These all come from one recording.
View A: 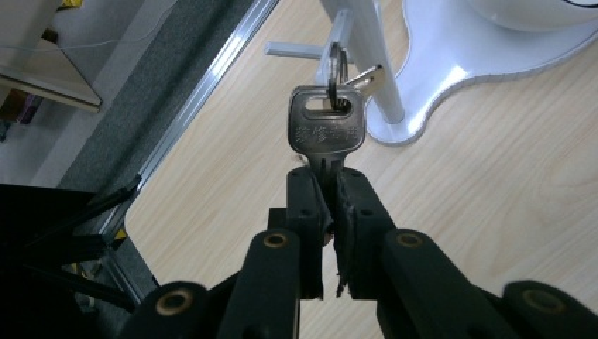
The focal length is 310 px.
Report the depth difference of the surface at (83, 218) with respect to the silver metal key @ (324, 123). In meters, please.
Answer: 1.105 meters
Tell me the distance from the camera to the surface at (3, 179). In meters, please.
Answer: 1.972 meters
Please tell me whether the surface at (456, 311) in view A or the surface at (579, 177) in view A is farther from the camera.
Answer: the surface at (579, 177) in view A
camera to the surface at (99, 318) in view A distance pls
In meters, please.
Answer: 1.261 meters
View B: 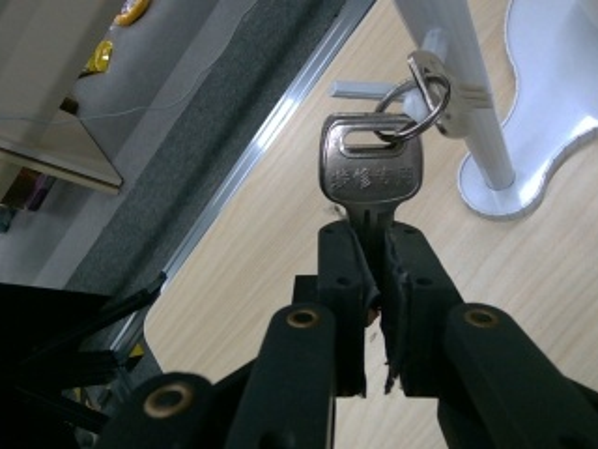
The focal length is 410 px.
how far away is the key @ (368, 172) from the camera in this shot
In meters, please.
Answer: 0.109 meters
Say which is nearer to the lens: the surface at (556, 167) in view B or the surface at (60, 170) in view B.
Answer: the surface at (556, 167) in view B
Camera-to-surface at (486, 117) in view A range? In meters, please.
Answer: 0.277 meters
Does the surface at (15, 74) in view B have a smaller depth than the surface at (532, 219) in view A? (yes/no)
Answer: no
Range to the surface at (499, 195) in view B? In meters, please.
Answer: 0.276 meters
